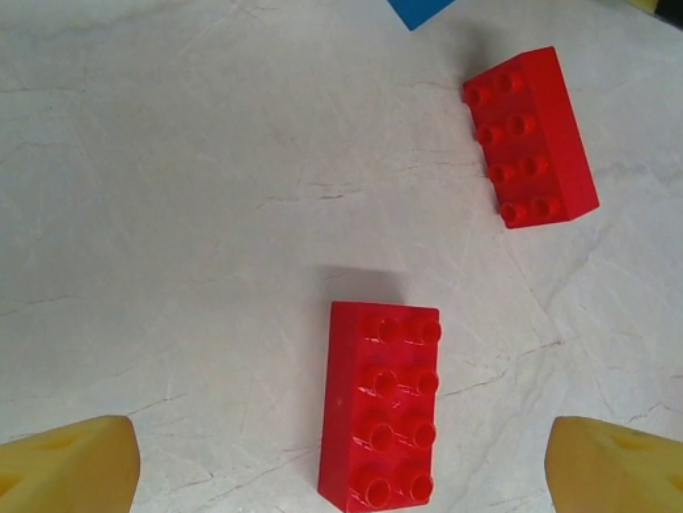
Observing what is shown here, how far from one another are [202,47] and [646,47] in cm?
24.6

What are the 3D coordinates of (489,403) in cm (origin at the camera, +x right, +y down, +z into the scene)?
(5.9, 5.9, 20.7)

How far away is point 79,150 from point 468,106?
147mm

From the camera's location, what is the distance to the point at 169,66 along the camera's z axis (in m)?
0.154

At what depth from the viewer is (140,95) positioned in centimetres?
14.9

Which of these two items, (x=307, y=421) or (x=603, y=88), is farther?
(x=603, y=88)

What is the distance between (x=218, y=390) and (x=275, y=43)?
4.48 inches

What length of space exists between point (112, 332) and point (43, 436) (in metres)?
0.064

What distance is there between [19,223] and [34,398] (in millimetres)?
46

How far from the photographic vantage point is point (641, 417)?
254 mm

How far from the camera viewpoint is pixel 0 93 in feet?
0.435

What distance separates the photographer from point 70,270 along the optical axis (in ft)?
0.453

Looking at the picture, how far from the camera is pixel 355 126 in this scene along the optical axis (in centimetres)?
18.5

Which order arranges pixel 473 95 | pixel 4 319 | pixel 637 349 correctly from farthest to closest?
pixel 637 349 > pixel 473 95 > pixel 4 319

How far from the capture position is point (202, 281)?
0.508 ft

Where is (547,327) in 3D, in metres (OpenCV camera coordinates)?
(0.090, 0.031, 0.225)

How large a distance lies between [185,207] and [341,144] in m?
0.059

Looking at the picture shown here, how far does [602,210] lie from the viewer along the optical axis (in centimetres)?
24.9

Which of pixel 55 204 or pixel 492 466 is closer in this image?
pixel 55 204

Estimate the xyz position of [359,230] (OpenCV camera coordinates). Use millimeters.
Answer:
(6, -9, 183)

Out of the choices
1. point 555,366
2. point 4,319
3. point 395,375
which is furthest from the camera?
point 555,366

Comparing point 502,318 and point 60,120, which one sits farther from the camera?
point 502,318

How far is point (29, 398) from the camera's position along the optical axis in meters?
0.132
